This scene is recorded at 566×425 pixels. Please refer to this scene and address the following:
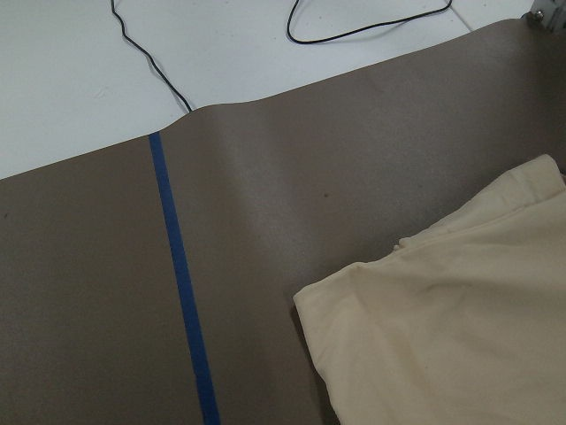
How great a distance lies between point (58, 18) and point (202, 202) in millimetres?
510

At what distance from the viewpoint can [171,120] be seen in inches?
19.84

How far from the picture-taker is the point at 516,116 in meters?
0.334

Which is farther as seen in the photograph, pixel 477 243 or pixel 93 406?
pixel 477 243

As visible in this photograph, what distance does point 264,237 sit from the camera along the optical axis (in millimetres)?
304

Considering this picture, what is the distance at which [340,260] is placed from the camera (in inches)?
11.40

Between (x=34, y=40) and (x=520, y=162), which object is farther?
(x=34, y=40)

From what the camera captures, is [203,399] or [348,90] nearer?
[203,399]

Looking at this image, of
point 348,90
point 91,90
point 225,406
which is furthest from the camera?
point 91,90

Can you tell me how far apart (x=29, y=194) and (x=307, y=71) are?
0.343 m

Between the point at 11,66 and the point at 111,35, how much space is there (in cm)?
14.8

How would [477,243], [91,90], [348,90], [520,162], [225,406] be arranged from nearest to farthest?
[225,406] < [477,243] < [520,162] < [348,90] < [91,90]

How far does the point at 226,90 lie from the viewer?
519 millimetres

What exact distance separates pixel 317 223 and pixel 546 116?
20.7 cm

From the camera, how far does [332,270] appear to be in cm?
28.7

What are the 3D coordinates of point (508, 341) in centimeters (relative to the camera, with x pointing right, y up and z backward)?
(13.9, -7.8, -25.3)

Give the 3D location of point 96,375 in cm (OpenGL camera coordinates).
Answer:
(-12.2, -10.5, -26.8)

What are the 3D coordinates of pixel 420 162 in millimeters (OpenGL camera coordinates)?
(107, 41, -322)

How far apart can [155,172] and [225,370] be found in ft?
0.566

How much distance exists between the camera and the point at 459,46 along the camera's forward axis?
378 mm

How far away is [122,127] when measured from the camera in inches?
19.95

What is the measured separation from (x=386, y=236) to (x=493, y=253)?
0.072 meters

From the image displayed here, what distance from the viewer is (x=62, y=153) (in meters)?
0.494
